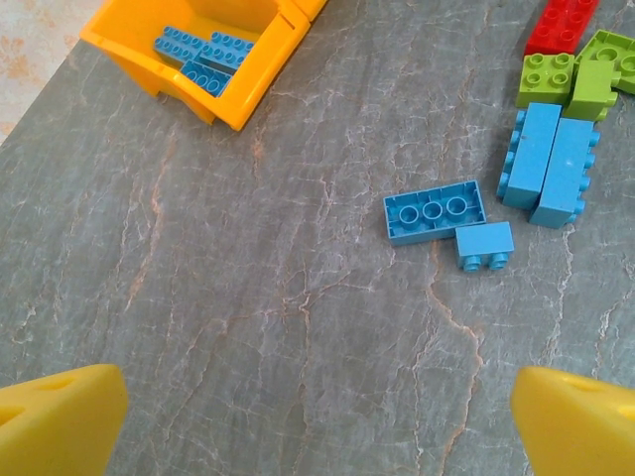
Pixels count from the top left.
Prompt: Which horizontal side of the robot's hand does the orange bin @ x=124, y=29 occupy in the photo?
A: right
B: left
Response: B

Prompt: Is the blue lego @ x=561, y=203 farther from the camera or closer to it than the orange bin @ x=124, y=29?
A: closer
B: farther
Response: A

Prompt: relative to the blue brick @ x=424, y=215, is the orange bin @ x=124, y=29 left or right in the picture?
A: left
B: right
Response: A

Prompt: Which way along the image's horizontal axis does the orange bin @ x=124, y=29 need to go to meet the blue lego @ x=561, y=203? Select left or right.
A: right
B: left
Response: A

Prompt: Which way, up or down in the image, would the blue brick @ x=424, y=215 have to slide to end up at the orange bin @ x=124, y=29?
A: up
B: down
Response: A

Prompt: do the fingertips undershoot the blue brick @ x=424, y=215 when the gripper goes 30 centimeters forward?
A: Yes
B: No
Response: B

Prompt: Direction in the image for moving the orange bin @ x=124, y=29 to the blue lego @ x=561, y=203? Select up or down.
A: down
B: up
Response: A

